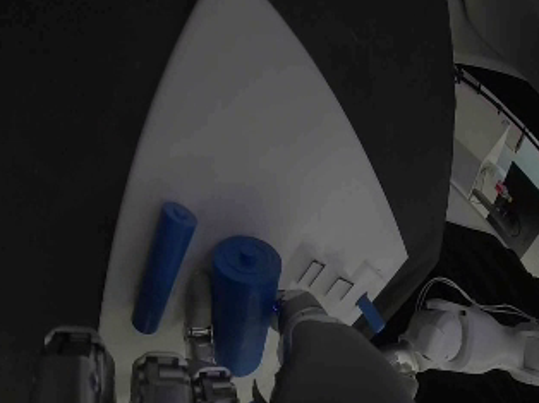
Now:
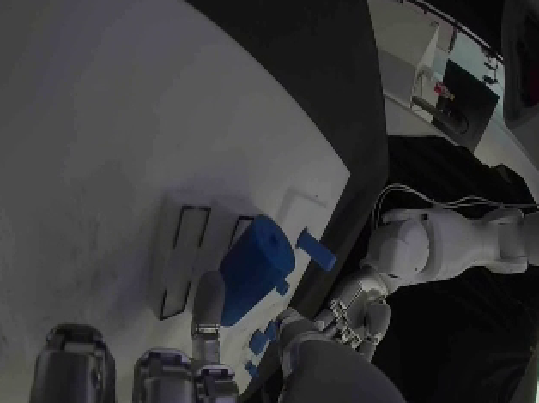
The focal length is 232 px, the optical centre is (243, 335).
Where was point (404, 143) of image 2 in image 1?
[458, 232]
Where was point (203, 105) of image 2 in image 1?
[340, 194]
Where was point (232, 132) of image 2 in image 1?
[347, 215]
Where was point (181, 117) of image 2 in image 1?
[327, 198]
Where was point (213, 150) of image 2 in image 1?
[334, 223]
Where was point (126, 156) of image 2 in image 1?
[293, 211]
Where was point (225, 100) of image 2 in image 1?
[351, 194]
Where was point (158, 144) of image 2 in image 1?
[310, 211]
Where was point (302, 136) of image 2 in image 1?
[385, 224]
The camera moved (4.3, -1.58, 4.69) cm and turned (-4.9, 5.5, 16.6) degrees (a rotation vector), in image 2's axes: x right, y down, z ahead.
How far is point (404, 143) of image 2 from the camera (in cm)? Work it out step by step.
Same point in image 1: (458, 232)
Lens distortion: too large to triangulate
Depth ≈ 91.4 cm
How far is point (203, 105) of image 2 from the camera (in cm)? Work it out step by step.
Same point in image 1: (340, 194)
Lens distortion: too large to triangulate
Depth ≈ 8.3 cm
